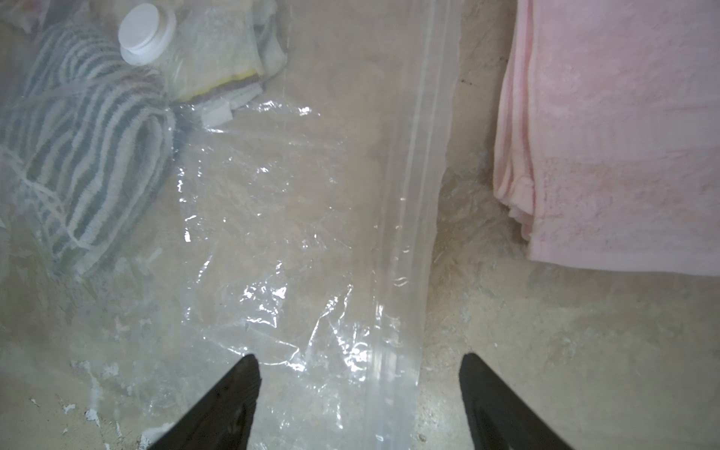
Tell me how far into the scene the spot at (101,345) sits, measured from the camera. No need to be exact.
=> 0.25 m
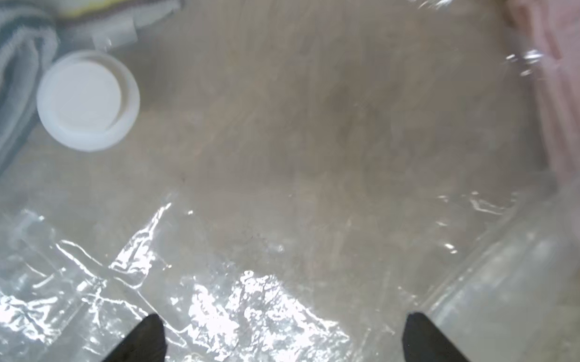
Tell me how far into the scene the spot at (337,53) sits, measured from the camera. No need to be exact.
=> 0.20 m
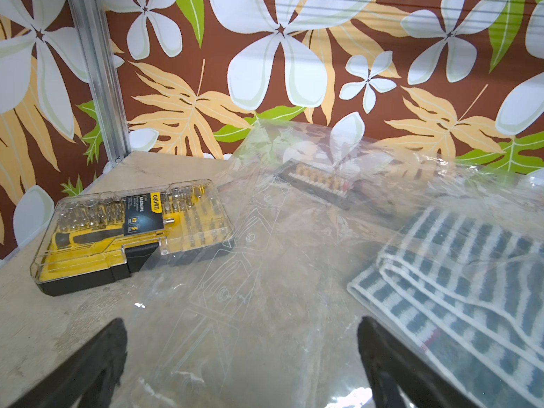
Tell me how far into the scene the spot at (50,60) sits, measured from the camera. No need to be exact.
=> 0.31 m
